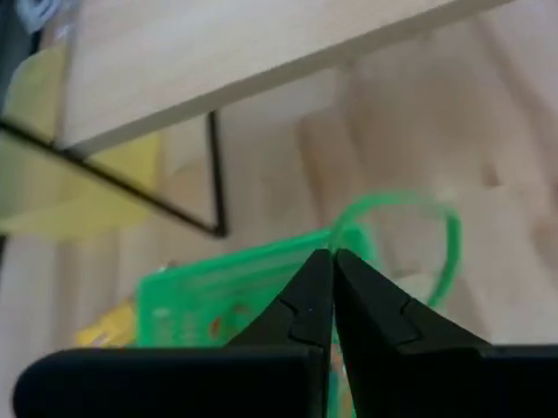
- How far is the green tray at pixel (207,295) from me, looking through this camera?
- It's roughly 277 mm from the lens.
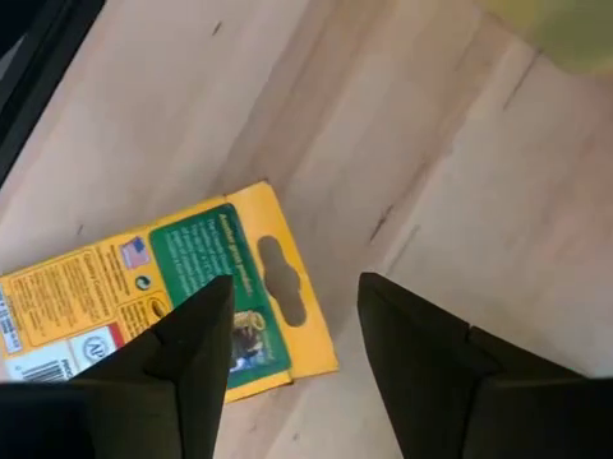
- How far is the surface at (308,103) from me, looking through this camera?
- It's roughly 156 mm from the lens.
